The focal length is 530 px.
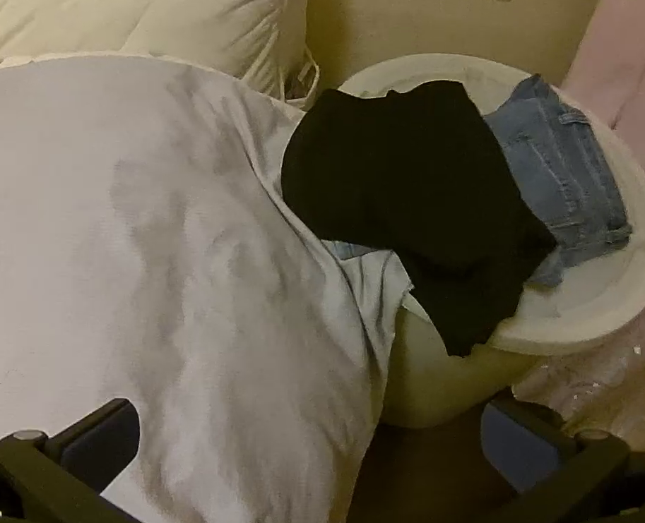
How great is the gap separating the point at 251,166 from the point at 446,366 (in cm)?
35.1

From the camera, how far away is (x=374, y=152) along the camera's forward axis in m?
0.49

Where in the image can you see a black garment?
(413, 194)

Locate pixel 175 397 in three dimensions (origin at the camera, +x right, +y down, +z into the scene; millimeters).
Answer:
(-106, 97, 363)

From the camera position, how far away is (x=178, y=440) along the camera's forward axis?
1.153 feet

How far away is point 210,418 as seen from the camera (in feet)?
1.20

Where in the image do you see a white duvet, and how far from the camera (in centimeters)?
(39, 250), 38.9 centimeters

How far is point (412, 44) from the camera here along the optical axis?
795mm

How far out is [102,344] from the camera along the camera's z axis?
35.9cm

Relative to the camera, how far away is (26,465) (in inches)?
3.05

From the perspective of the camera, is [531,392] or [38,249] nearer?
[38,249]

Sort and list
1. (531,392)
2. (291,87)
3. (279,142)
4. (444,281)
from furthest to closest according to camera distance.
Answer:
(531,392)
(291,87)
(279,142)
(444,281)

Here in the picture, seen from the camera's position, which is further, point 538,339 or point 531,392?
point 531,392

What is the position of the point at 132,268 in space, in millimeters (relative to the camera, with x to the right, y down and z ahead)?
(-146, 5, 393)

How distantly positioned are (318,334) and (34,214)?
0.886 feet

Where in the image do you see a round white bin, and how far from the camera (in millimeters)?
(597, 321), 518 millimeters

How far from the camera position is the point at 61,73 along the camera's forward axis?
0.47m

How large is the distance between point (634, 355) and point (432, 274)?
489mm

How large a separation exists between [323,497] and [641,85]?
666mm

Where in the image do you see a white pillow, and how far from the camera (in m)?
(123,3), 0.496 m

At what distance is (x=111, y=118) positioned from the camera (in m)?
0.45
